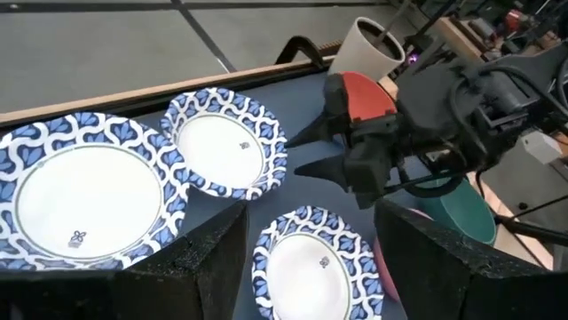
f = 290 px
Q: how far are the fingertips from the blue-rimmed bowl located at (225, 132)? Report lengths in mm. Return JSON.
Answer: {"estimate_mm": 372}
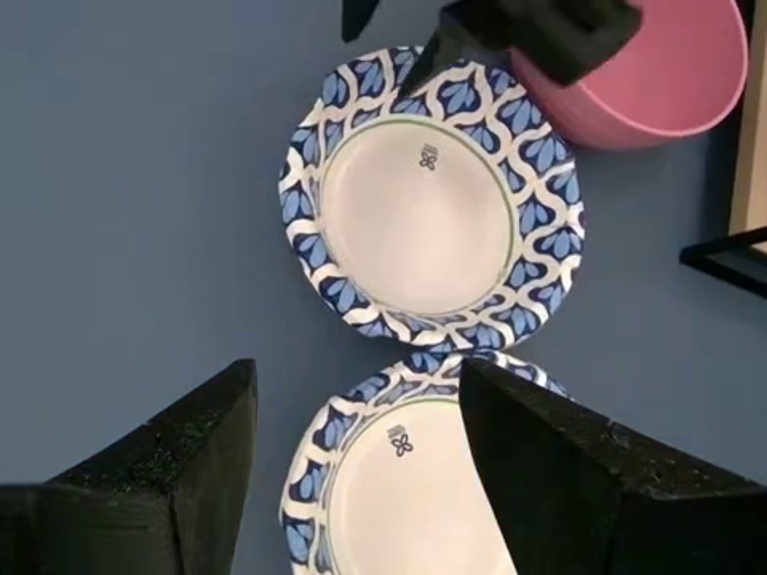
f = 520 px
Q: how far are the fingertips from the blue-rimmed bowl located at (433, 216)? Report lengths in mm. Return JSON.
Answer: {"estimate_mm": 248}
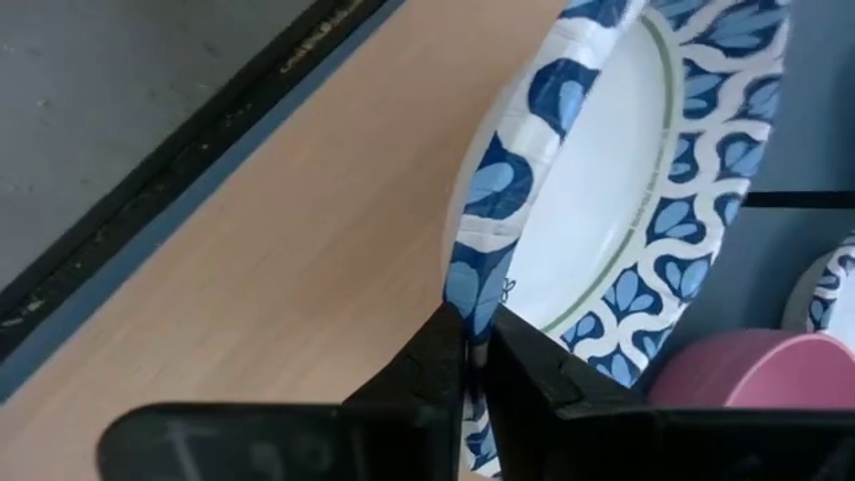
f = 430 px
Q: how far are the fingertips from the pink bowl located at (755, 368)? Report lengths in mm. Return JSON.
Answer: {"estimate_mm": 215}
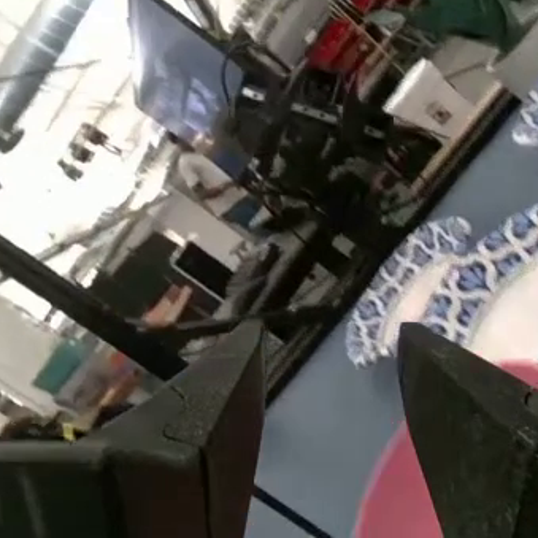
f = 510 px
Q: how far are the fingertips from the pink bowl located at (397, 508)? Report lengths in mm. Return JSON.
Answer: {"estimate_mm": 227}
